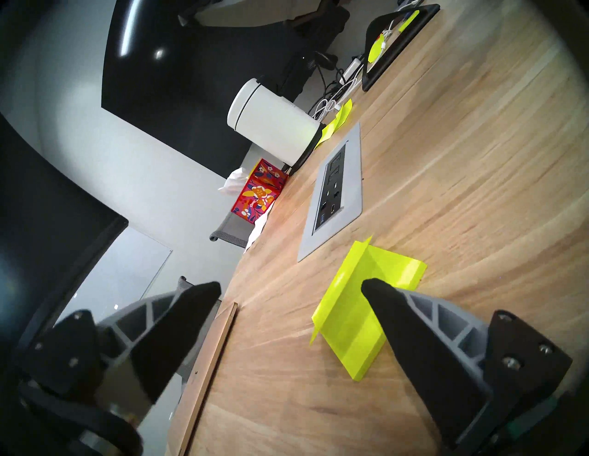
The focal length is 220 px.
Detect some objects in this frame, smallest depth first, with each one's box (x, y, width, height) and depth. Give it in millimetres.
1. yellow folded paper: [310, 237, 117, 144], 148 mm
2. grey power outlet panel: [297, 123, 65, 138], 287 mm
3. wooden strip: [166, 302, 72, 154], 316 mm
4. yellow folded paper: [315, 99, 37, 49], 526 mm
5. white cylindrical container: [227, 79, 93, 87], 629 mm
6. red floral tissue box: [231, 159, 57, 65], 779 mm
7. white cable: [312, 66, 51, 56], 848 mm
8. grey chair: [209, 212, 46, 36], 966 mm
9. black monitor: [101, 0, 204, 178], 986 mm
10. whiteboard: [57, 227, 114, 96], 1971 mm

